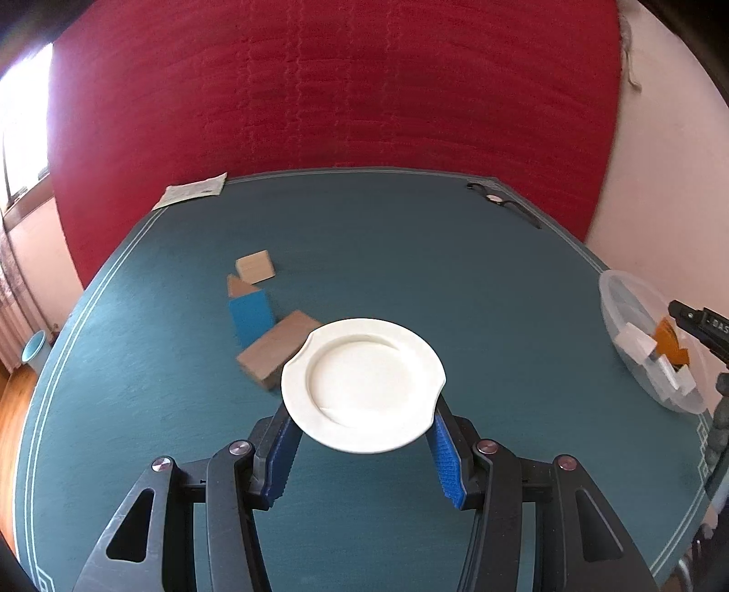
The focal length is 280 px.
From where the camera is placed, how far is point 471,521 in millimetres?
117

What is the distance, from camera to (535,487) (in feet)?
0.201

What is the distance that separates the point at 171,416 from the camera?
0.147 m

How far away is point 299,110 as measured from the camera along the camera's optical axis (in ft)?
1.460

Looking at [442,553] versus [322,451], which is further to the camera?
[322,451]

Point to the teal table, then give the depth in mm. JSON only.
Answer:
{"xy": [456, 273], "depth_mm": 278}

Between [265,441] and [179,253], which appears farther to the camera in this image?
[179,253]

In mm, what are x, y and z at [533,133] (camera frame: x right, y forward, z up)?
(439, 515, 488)

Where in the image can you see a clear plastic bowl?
(615,292)

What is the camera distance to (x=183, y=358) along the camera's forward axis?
0.182 metres

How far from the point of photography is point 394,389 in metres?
0.112

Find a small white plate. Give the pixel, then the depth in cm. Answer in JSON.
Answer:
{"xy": [362, 385], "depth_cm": 11.2}

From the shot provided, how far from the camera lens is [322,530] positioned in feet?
0.372

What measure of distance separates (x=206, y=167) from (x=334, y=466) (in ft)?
2.046

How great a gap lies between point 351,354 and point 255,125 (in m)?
0.570

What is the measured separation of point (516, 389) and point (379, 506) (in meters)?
0.126

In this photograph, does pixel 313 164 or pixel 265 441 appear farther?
pixel 313 164

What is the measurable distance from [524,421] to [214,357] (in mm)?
225

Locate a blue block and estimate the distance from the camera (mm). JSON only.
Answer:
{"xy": [252, 314], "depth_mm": 195}

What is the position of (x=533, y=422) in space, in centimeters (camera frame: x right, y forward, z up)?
(11.6, 16.0, -7.1)

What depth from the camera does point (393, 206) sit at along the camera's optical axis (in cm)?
39.1
